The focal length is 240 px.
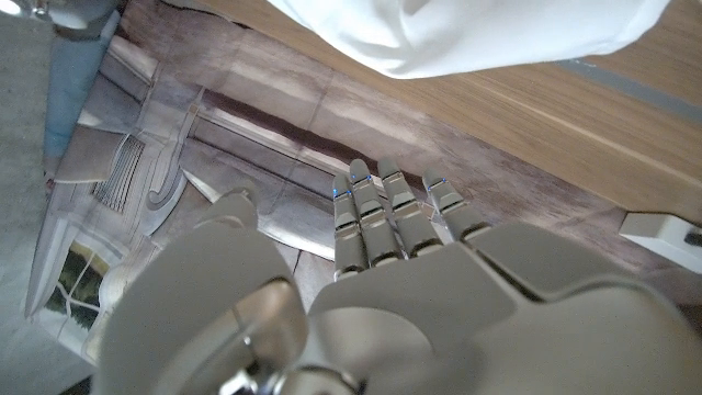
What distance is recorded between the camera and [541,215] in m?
0.488

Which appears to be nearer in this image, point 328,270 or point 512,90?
point 512,90

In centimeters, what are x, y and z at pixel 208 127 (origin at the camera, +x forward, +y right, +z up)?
(60.3, -33.8, 17.3)

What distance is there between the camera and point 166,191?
0.623 metres

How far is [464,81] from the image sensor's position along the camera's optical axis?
0.371 metres

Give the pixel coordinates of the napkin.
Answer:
[461,32]

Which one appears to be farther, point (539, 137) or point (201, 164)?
point (201, 164)

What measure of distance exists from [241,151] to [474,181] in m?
0.528

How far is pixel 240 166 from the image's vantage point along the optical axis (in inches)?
23.06

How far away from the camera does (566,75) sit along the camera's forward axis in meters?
0.273

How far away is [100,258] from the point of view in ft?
2.126

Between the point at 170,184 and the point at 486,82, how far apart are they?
0.711 meters

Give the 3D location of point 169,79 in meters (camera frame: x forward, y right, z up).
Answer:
(0.651, -0.470, 0.305)

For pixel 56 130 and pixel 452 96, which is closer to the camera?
pixel 452 96

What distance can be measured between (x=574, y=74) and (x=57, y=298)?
1.163m

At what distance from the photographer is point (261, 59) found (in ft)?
1.942

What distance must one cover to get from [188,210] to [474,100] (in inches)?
25.84

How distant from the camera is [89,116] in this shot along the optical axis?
650mm
